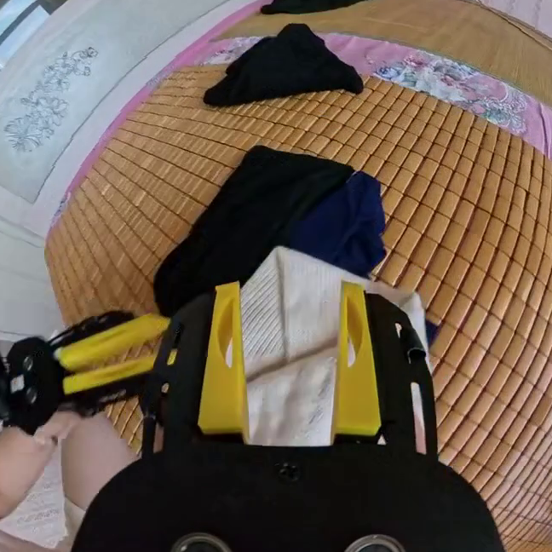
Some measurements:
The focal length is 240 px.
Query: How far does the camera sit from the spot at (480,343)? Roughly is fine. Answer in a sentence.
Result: The scene depth at the spot at (480,343) is 21 centimetres.
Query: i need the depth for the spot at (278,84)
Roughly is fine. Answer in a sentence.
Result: The spot at (278,84) is at a depth of 37 centimetres.
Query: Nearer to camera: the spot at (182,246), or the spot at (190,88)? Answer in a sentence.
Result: Comparing the spot at (182,246) with the spot at (190,88), the nearer to the camera is the spot at (182,246).
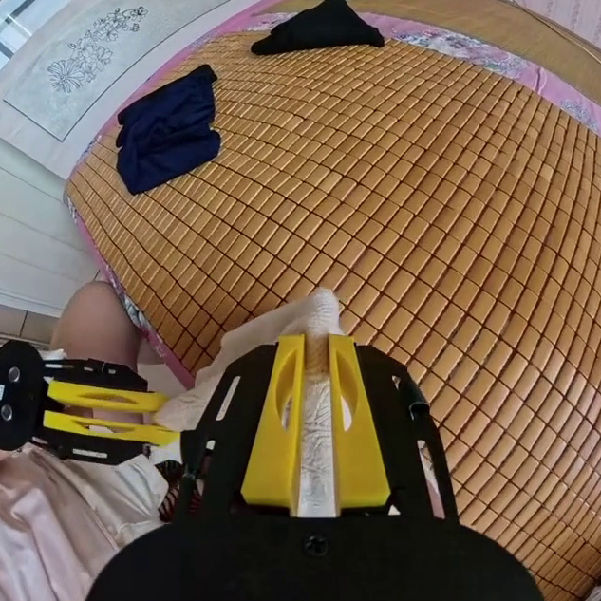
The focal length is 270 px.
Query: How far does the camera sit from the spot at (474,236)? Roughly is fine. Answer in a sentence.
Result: The scene depth at the spot at (474,236) is 29 centimetres.
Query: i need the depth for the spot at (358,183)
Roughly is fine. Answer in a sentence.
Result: The spot at (358,183) is at a depth of 35 centimetres.
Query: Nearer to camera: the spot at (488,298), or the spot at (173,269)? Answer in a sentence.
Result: Comparing the spot at (488,298) with the spot at (173,269), the nearer to the camera is the spot at (488,298).
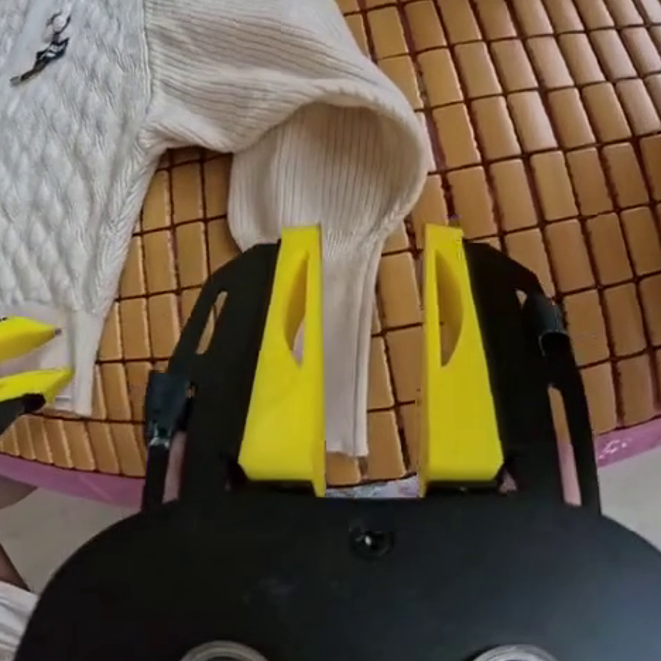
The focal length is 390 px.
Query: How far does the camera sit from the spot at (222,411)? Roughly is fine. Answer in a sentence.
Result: The scene depth at the spot at (222,411) is 8 centimetres.
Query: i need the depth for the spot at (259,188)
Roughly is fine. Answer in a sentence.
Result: The spot at (259,188) is at a depth of 22 centimetres.
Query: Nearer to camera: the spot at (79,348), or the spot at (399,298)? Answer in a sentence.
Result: Comparing the spot at (79,348) with the spot at (399,298), the nearer to the camera is the spot at (399,298).
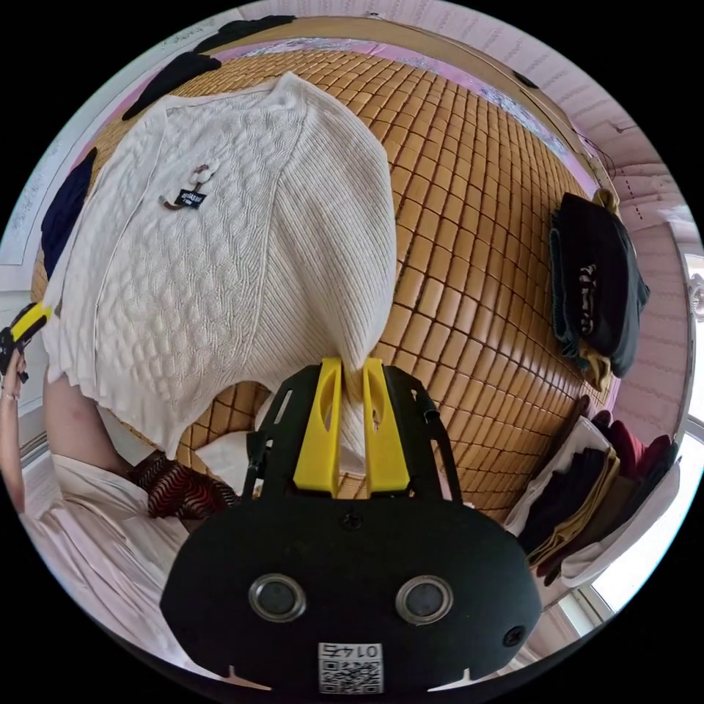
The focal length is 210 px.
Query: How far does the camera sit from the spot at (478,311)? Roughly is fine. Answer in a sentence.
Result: The scene depth at the spot at (478,311) is 19 centimetres.
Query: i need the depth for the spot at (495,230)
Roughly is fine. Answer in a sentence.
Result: The spot at (495,230) is at a depth of 18 centimetres.
